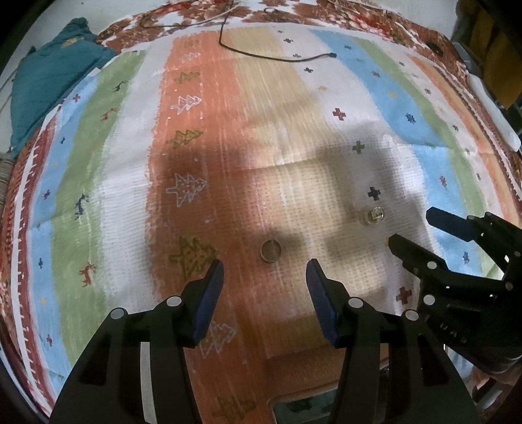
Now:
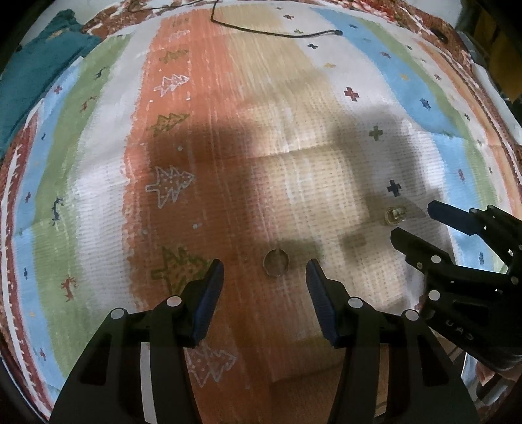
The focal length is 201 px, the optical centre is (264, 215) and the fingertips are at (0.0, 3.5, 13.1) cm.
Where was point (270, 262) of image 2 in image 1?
[266, 251]
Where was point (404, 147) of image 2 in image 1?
[384, 158]
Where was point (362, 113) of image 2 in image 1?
[347, 130]
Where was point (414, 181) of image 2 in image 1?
[393, 187]
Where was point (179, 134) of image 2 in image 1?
[195, 148]
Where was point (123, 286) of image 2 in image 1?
[143, 268]
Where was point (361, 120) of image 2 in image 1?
[346, 137]
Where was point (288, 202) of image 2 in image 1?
[282, 204]
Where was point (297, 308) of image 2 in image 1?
[288, 289]
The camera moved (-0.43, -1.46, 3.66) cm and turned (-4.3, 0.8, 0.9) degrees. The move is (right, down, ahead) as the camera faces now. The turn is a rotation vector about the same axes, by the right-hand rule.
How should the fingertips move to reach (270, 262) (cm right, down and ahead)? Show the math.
In image 1: (266, 251)
Lens distortion: small
Corrected for the turn = (266, 251) rotated by (4.3, -0.8, -0.9) degrees = (264, 236)
Parallax in y = 236 − 262 = -26 px
Pixels from centre = 236 − 215 = 21 px
Depth = (focal length × move down − pixels from centre × move ahead) / parallax = (201 × (-1.46) − 21 × 3.66) / (-26) = (-293.46 − 76.86) / (-26) = -370.32 / (-26) = 14.2 cm
Right of the camera = (x − centre x) × depth / focal length = (270 − 264) × 14.2 / 201 = 0.4 cm
Down from the camera = (y − centre y) × depth / focal length = (262 − 215) × 14.2 / 201 = 3.3 cm
From the fingertips = (right, down, depth) − fingertips = (0.4, 3.3, 14.2) − (0.0, 3.5, 13.1) = (0.4, -0.2, 1.1) cm
Between the fingers? maybe
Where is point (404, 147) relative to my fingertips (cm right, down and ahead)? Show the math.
In image 1: (384, 158)
Lens distortion: too large to triangulate
Depth ≈ 15.9 cm
Right of the camera ≈ 14.2 cm
Down from the camera ≈ -6.8 cm
From the fingertips = (right, down, depth) − fingertips = (14.2, -6.8, 15.9) − (0.0, 3.5, 13.1) = (14.2, -10.3, 2.8) cm
Between the fingers? no
